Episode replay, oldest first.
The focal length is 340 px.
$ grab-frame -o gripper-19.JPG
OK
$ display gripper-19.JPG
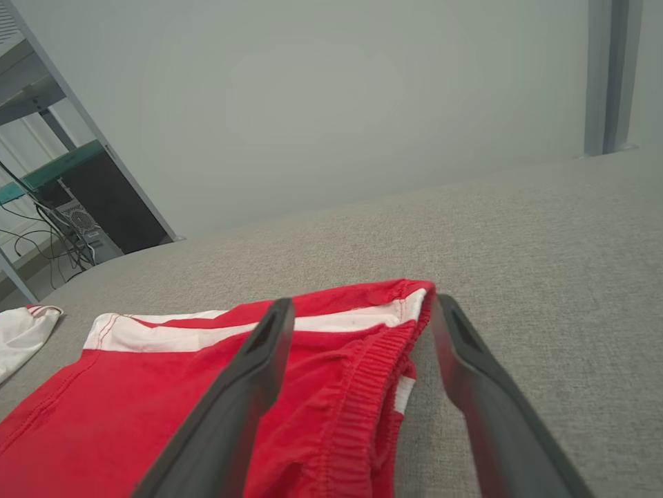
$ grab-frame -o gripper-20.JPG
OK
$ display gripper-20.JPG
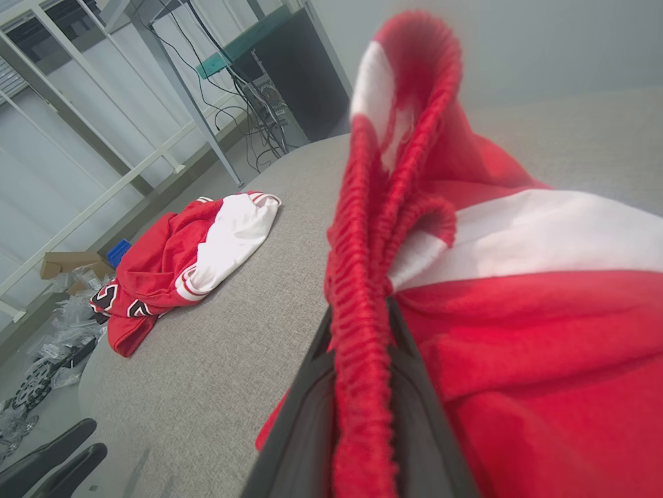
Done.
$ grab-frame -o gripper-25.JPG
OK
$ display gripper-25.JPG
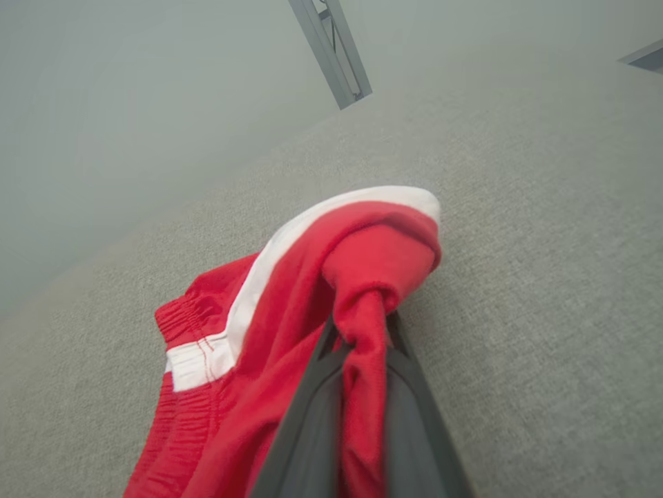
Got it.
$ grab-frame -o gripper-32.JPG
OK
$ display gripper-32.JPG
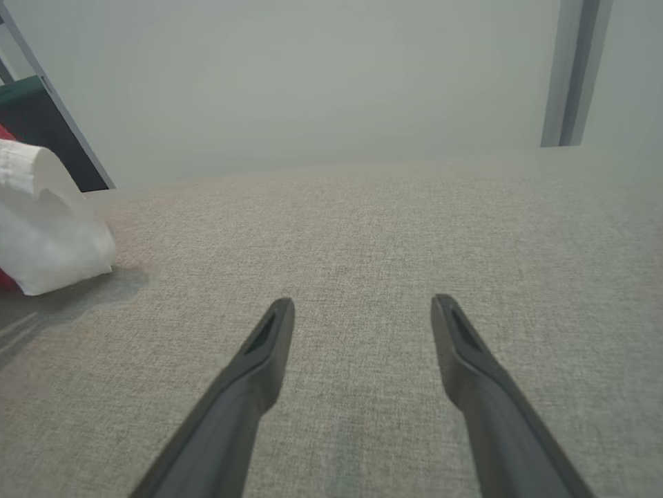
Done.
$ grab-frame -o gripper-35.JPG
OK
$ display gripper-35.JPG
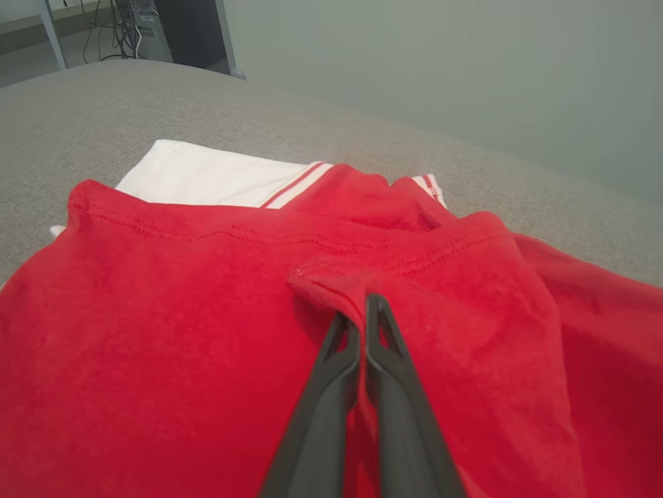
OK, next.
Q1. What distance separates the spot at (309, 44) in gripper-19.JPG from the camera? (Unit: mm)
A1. ~594 millimeters

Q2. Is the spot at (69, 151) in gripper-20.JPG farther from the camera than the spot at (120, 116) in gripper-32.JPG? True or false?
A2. True

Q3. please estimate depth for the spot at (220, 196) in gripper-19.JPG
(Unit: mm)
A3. ~814 millimeters

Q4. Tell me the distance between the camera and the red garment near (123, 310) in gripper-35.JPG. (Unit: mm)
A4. ~139 millimeters

